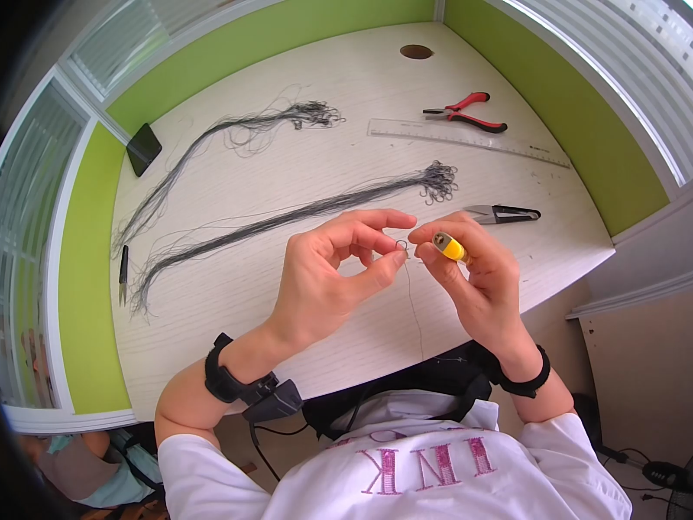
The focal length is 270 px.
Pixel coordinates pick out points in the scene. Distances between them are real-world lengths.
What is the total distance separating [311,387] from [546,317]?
43.04 inches

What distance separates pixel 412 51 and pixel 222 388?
1.878 feet

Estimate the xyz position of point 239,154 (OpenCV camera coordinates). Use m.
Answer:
(-0.164, -0.155, 0.353)

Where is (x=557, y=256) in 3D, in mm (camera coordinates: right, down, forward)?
(254, -3, 248)

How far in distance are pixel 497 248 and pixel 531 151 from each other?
23.9cm

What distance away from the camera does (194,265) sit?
0.317 m

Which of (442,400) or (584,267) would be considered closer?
(584,267)

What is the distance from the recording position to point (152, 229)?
0.350 meters

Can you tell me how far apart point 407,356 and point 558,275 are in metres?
0.207

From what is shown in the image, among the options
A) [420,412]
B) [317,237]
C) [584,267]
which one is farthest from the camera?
[420,412]

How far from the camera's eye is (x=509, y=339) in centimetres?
17.7

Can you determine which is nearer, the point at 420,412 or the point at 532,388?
the point at 532,388

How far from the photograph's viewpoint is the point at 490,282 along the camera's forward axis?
0.167 m

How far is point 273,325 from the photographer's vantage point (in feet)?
0.615

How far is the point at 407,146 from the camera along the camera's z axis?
314 millimetres

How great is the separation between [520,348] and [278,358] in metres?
0.197

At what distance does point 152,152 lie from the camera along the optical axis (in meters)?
0.392

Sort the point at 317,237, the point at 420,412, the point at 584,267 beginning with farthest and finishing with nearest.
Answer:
the point at 420,412 → the point at 584,267 → the point at 317,237

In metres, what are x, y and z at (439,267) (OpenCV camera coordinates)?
(0.064, 0.006, 0.176)

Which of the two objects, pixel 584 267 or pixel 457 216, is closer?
pixel 457 216

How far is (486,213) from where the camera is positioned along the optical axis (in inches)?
10.79

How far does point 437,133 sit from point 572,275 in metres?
0.258

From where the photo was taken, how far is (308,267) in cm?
17.9
